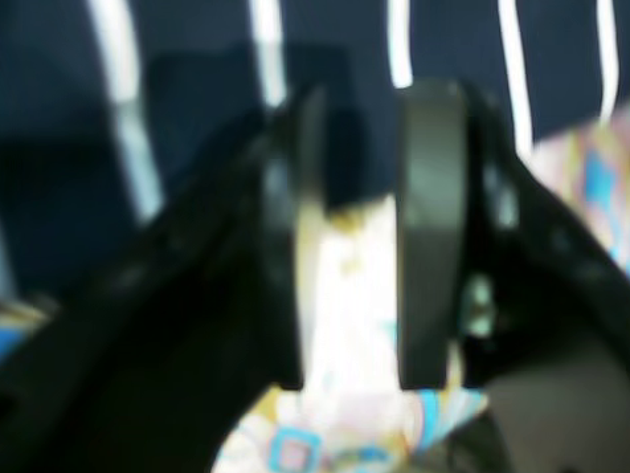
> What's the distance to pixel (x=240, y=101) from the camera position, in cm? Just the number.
17.8
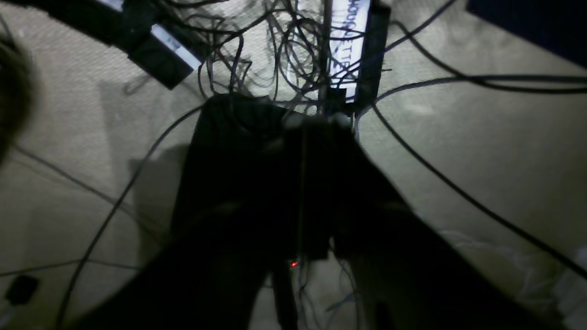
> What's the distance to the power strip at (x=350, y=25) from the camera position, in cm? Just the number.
58.3
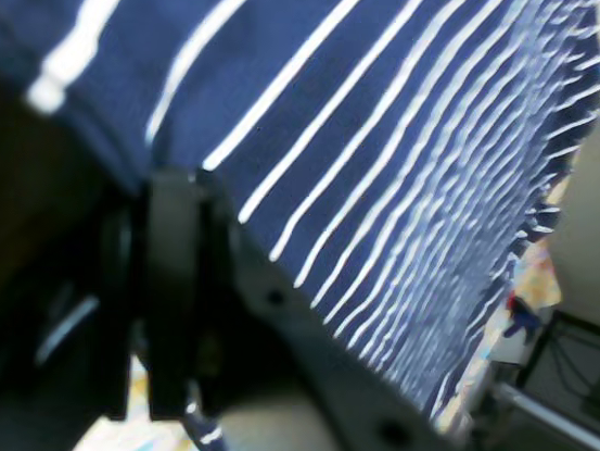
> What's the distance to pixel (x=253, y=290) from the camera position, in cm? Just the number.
8.8
